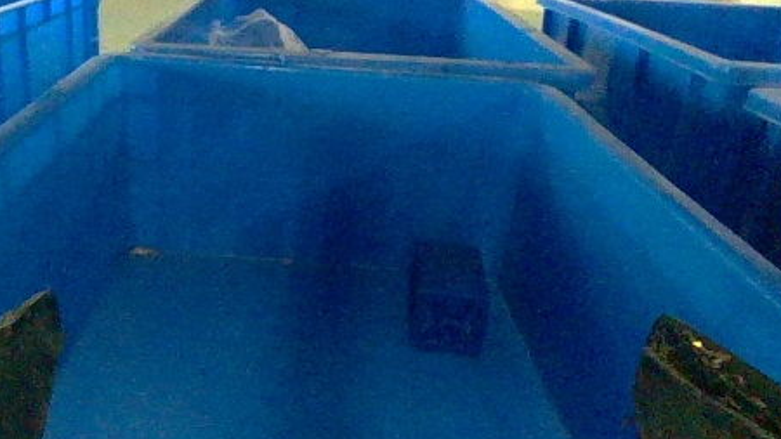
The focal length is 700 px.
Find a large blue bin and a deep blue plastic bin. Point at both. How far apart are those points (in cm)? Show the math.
Large blue bin: at (375, 40), depth ≈ 95.8 cm
Deep blue plastic bin: at (677, 63), depth ≈ 56.4 cm
Difference across the image ≈ 21.9 cm
Depth difference = 95.8 - 56.4 = 39.4 cm
Distance = √(difference across the image² + depth difference²) = √(21.9² + 39.4²) = 45.1 cm
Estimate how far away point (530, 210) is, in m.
0.465
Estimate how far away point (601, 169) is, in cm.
37.2
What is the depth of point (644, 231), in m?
0.321
